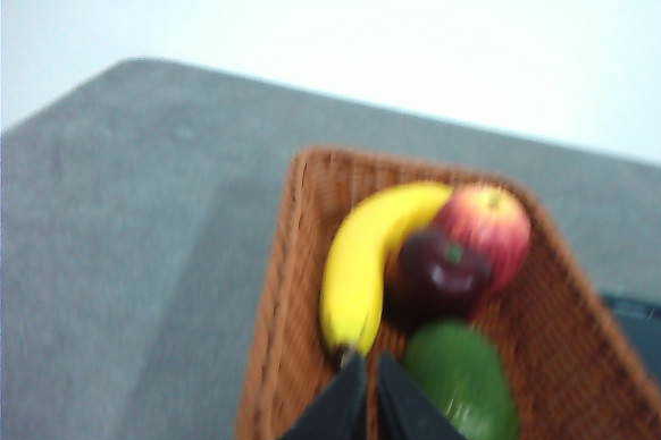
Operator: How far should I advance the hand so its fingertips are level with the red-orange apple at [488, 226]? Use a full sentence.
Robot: Projected onto the approach axis, the distance from the fingertips to the red-orange apple at [488, 226] comes to 0.212m.
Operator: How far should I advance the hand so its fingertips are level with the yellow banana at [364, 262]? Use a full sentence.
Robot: Projected onto the approach axis, the distance from the fingertips to the yellow banana at [364, 262] comes to 0.177m.
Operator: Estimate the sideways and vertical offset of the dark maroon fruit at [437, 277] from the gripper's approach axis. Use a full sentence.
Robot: In gripper coordinates, pointing the fingers straight at the dark maroon fruit at [437, 277] calls for a shift of 0.036m to the right and 0.047m down.
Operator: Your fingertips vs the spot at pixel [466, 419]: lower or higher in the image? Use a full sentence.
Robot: The fingertips are higher in the image.
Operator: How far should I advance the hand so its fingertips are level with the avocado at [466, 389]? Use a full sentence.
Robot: Projected onto the approach axis, the distance from the fingertips to the avocado at [466, 389] comes to 0.089m.
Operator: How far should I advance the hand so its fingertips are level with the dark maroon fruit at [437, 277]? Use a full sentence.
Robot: Projected onto the approach axis, the distance from the fingertips to the dark maroon fruit at [437, 277] comes to 0.160m.
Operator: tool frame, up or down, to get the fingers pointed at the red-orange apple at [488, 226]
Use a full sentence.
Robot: For pointing at the red-orange apple at [488, 226], the required vertical shift in the end effector's frame is down.
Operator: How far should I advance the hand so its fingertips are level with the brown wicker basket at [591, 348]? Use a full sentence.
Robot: Projected onto the approach axis, the distance from the fingertips to the brown wicker basket at [591, 348] comes to 0.142m.
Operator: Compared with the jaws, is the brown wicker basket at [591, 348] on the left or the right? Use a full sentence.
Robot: To grasp the brown wicker basket at [591, 348], the jaws have to slide right.
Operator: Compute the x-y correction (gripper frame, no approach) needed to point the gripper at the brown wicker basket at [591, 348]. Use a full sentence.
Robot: The sideways and vertical offset from the gripper's axis to the brown wicker basket at [591, 348] is 0.119m to the right and 0.082m down.
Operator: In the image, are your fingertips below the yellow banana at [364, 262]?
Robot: Yes.
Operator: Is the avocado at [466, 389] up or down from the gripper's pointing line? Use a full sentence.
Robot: To aim directly at the avocado at [466, 389], the end effector must shift, in its own frame, down.
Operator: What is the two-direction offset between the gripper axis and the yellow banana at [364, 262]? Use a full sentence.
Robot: To center the yellow banana at [364, 262] on the tool axis, the gripper moves 0.006m to the left and 0.045m down.
